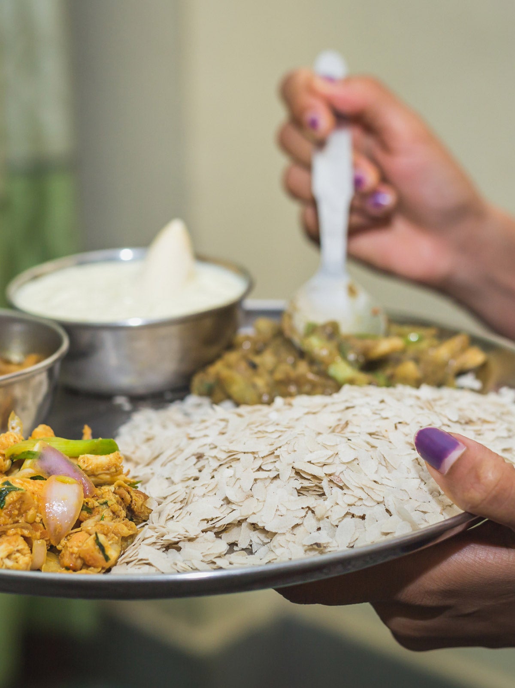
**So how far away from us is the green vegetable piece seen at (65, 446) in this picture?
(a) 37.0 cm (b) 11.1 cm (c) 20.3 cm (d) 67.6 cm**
(a)

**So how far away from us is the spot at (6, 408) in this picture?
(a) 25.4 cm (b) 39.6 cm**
(b)

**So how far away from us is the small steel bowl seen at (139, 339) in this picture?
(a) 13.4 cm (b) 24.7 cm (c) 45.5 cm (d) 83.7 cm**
(c)

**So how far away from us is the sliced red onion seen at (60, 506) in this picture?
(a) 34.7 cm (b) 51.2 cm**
(a)

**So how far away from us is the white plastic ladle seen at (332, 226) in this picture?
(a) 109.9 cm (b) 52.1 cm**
(b)

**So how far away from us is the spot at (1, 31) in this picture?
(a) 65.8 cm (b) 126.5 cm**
(a)

